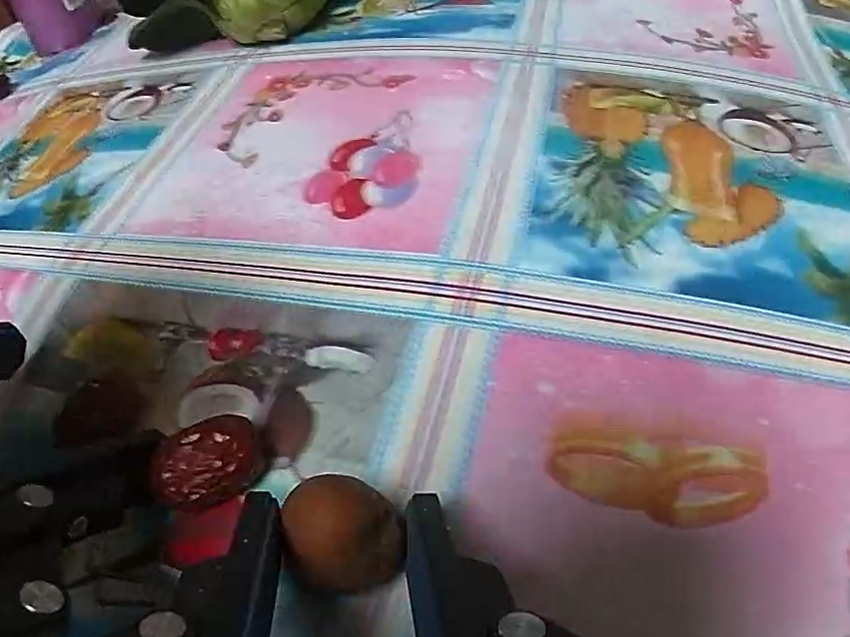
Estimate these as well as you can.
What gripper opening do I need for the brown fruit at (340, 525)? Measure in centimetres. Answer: 2 cm
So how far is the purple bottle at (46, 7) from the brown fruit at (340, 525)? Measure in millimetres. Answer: 449 mm
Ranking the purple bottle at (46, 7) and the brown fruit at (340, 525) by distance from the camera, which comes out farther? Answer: The purple bottle
